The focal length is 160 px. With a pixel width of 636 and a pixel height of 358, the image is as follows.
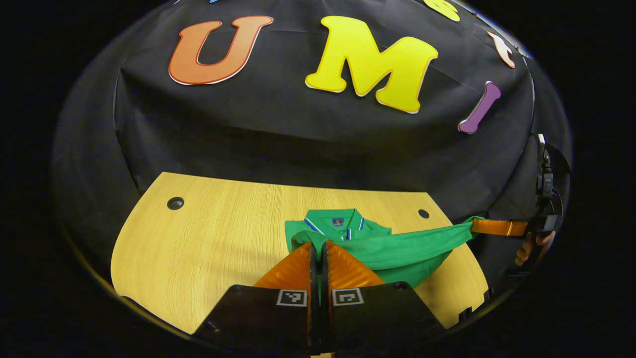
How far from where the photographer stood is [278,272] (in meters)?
0.090

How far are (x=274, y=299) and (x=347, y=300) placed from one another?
0.037 m

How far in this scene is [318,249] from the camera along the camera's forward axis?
0.129 metres

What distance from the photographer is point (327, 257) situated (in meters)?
0.112

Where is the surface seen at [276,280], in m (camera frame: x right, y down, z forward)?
(-0.025, 0.071, 0.081)

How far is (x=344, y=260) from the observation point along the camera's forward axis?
10.7cm

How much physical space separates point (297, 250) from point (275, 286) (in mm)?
50

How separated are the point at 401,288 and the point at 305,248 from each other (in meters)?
0.088

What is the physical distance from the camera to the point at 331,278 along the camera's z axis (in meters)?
0.085

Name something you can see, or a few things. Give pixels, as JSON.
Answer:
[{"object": "green shirt", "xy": [397, 249]}, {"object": "table", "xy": [209, 238]}]

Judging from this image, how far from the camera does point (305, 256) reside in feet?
0.373

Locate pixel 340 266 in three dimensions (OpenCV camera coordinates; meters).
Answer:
(0.017, 0.069, 0.099)

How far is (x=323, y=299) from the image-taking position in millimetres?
65

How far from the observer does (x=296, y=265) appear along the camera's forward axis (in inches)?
3.93
